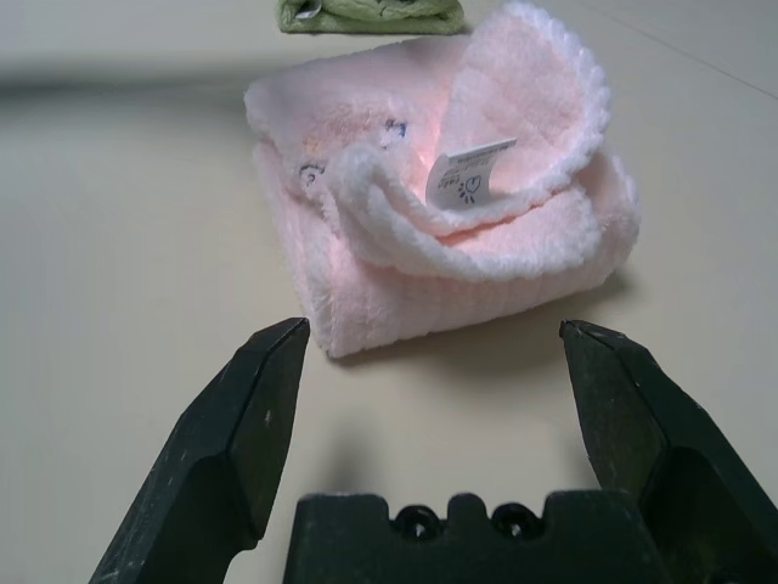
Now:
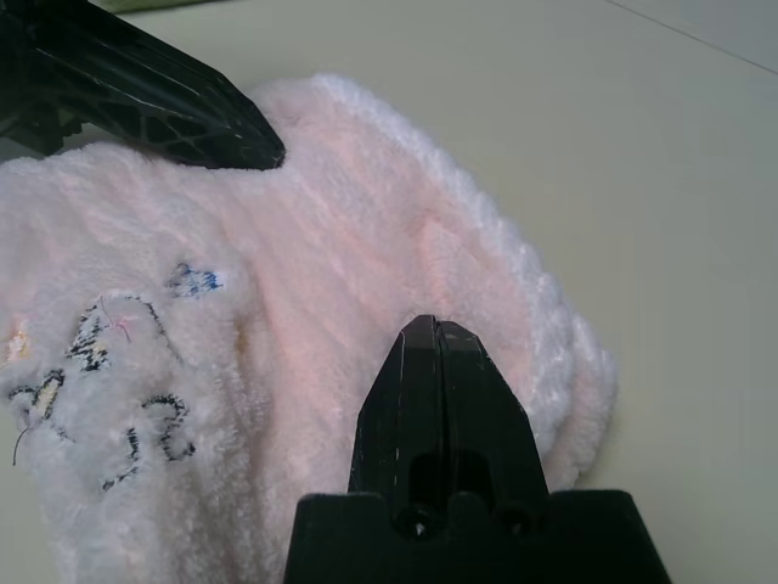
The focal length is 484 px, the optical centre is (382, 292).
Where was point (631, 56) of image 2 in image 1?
[738, 116]
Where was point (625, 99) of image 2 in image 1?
[721, 141]
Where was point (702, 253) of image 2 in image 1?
[750, 241]
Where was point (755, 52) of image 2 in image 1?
out of view
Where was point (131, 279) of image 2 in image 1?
[369, 125]
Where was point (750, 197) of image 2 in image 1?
out of view
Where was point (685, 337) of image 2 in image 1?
[715, 281]
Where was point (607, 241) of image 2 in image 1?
[672, 218]
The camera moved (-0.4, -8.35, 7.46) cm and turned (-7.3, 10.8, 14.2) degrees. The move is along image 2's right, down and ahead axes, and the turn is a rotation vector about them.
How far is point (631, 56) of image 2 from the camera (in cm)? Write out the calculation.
In image 1: (738, 116)
Lens distortion: small
Corrected for the turn = (738, 116) rotated by (7.3, -10.8, -14.2) degrees = (574, -4)
Parallax in y = -4 - 56 = -60 px
Pixels from centre = -4 - 292 = -296 px
Depth = (focal length · move down - pixels from centre · move ahead) / parallax = (484 · (-8.35) - (-296) · 7.46) / (-60) = (-4041.4 - (-2208.16)) / (-60) = -1833.24 / (-60) = 30.6 cm
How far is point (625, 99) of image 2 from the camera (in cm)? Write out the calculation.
In image 1: (721, 141)
Lens distortion: small
Corrected for the turn = (721, 141) rotated by (7.3, -10.8, -14.2) degrees = (564, 24)
Parallax in y = 24 - 99 = -75 px
Pixels from centre = 24 - 292 = -268 px
Depth = (focal length · move down - pixels from centre · move ahead) / parallax = (484 · (-8.35) - (-268) · 7.46) / (-75) = (-4041.4 - (-1999.28)) / (-75) = -2042.12 / (-75) = 27.2 cm
